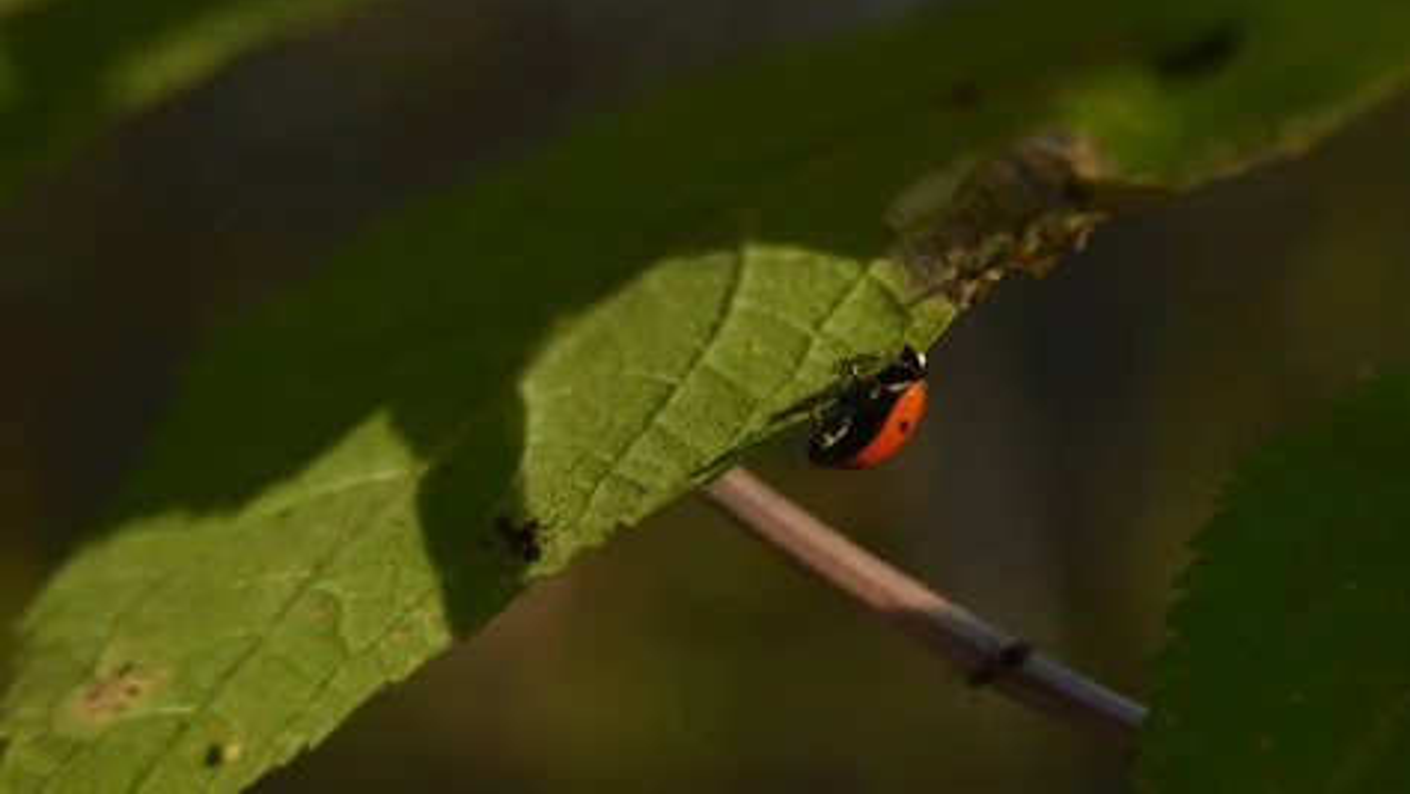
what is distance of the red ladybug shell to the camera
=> 16.2 centimetres
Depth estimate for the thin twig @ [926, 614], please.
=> 14.7 centimetres
